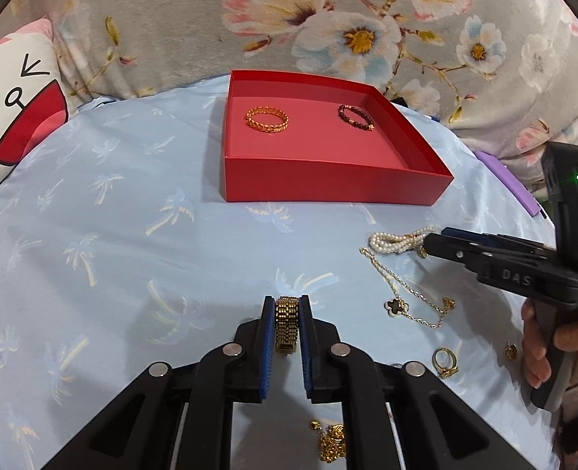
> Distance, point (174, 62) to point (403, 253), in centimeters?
49.6 cm
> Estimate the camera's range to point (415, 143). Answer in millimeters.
277 mm
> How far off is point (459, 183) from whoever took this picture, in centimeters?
33.4 cm
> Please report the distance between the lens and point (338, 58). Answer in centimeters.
38.8 cm
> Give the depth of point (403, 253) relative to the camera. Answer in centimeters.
19.9 cm
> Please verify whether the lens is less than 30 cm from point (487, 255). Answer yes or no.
Yes
